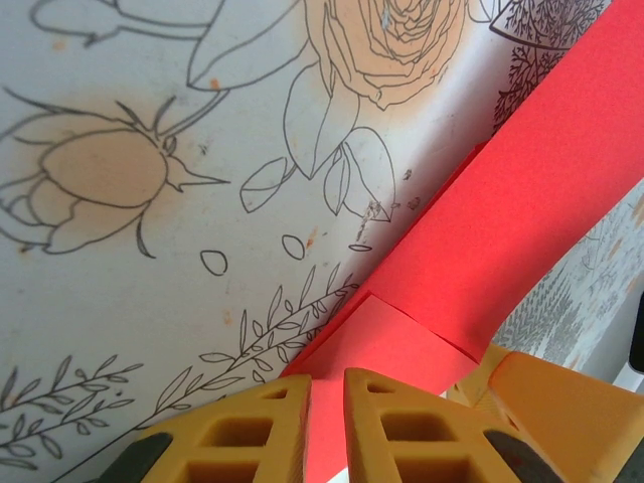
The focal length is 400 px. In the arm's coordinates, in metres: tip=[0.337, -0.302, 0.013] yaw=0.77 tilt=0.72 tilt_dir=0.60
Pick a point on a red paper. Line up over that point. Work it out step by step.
Red paper: pixel (378, 339)
Going straight down, the gripper lands at: (321, 385)
Offset right in the picture ≈ 0.018 m
Offset up in the picture ≈ 0.005 m
Picture right, in the arm's axes = (cos(yaw), sin(yaw)) = (cos(0.77), sin(0.77)) = (0.718, 0.696)
Picture up, in the arm's axes = (-sin(yaw), cos(yaw)) = (-0.696, 0.718)
Move = offset right * picture right + offset up * picture up = 0.018 * (0.718, 0.696) + 0.005 * (-0.696, 0.718) = (0.009, 0.016) m
Target = tip + move = (0.337, -0.302) + (0.009, 0.016) = (0.346, -0.286) m
Length of the move = sqrt(0.009^2 + 0.016^2) = 0.018 m
Lined up already (within 0.02 m)? 0.018 < 0.02, so yes
